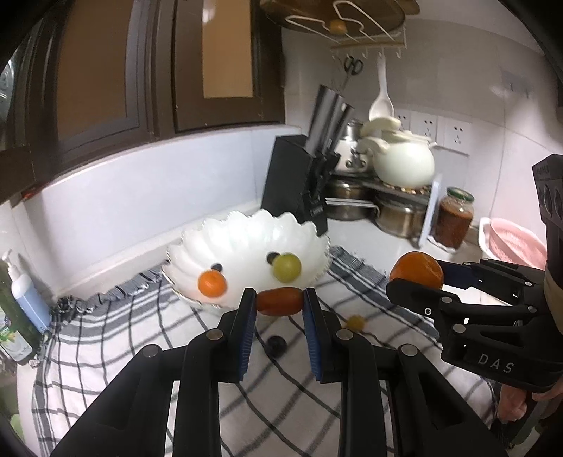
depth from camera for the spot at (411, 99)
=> The z-distance from the camera to the spot at (411, 99) is 437 millimeters.
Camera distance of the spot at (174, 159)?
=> The distance between the lens and the spot at (174, 159) is 383 millimeters.
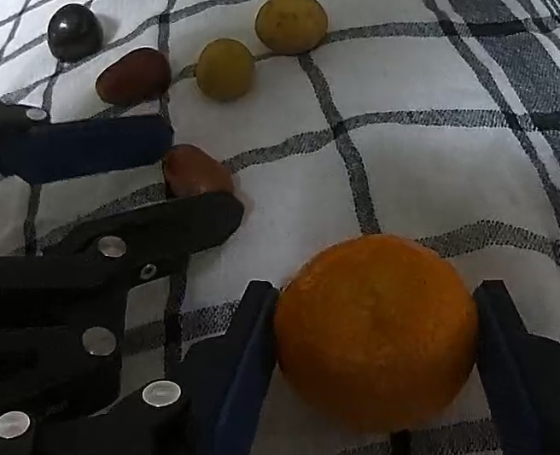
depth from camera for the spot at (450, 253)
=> The z-distance from the camera to the spot at (450, 253) is 137 millimeters.
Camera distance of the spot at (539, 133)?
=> The distance between the lens and the spot at (539, 133) is 150 millimeters.
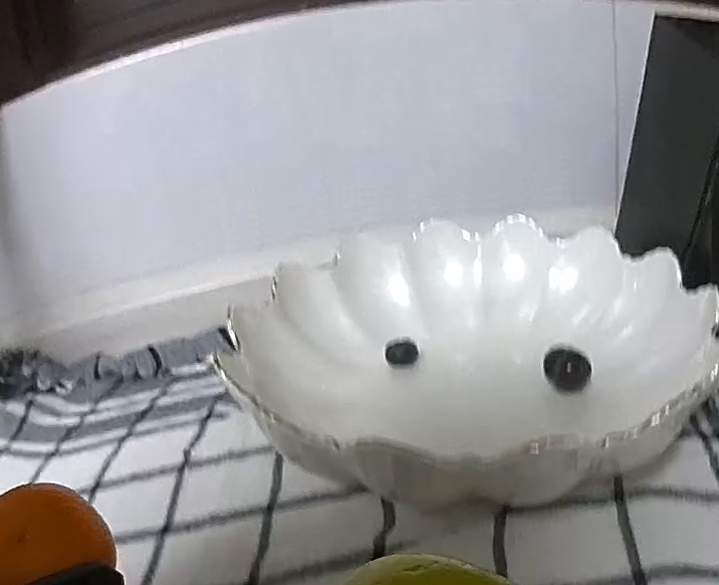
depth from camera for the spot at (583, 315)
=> The z-distance from the camera to the spot at (583, 315) is 399 millimeters.
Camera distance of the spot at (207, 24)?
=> The distance between the lens and the spot at (207, 24) is 517 millimeters.
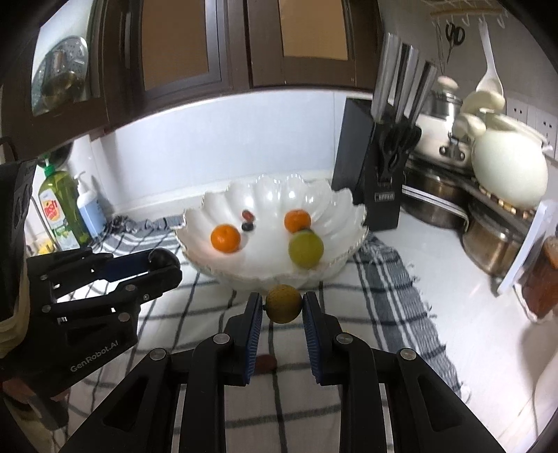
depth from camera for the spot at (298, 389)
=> The z-distance from the camera to the spot at (298, 389) is 168 millimeters.
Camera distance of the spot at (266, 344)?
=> The distance between the lens and the spot at (266, 344) is 212 millimeters.
